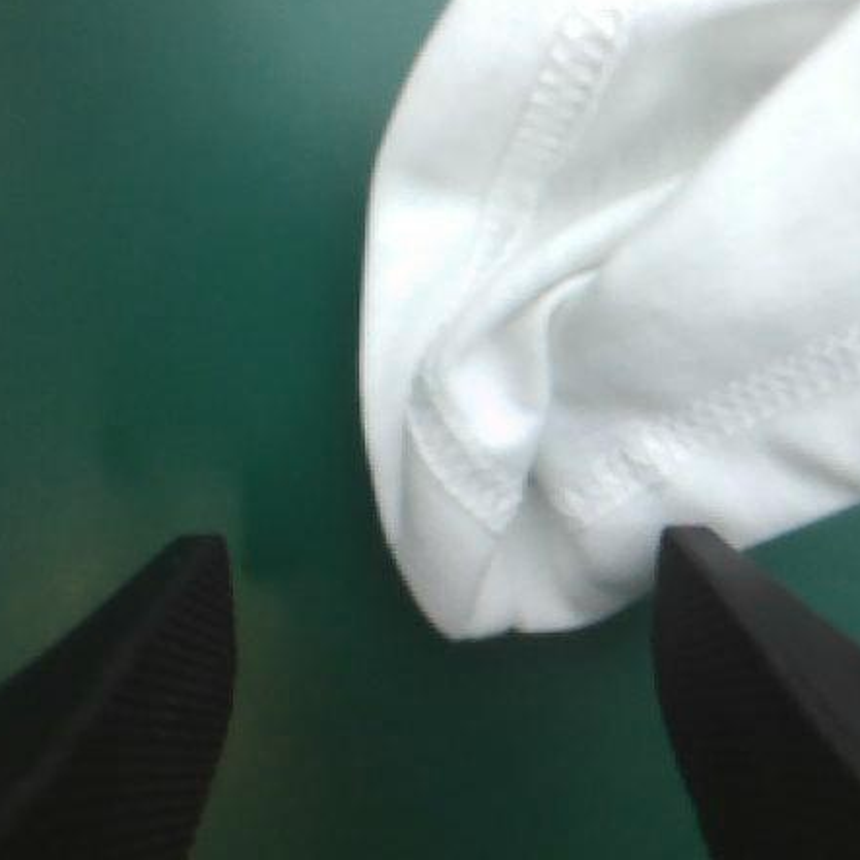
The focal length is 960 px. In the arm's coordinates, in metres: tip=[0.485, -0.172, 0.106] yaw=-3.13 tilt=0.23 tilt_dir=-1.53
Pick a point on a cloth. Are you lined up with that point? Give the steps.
Cloth: at (719, 218)
Spot straight below the gripper: (449, 590)
Offset right in the picture: about 0.032 m
Offset up in the picture: about 0.046 m
Picture right, in the arm's axes = (cos(yaw), sin(yaw)) = (cos(-3.13), sin(-3.13)) = (-1.000, -0.012)
Picture up, in the arm's axes = (-sin(yaw), cos(yaw)) = (0.012, -1.000)
Move = offset right * picture right + offset up * picture up = 0.032 * (-1.000, -0.012) + 0.046 * (0.012, -1.000) = (-0.031, -0.046) m
Goal = tip + move = (0.485, -0.172) + (-0.031, -0.046) = (0.454, -0.218) m
Length of the move = sqrt((-0.031)^2 + (-0.046)^2) = 0.055 m
Lined up (within 0.02 m)? 0.055 >= 0.02, so no
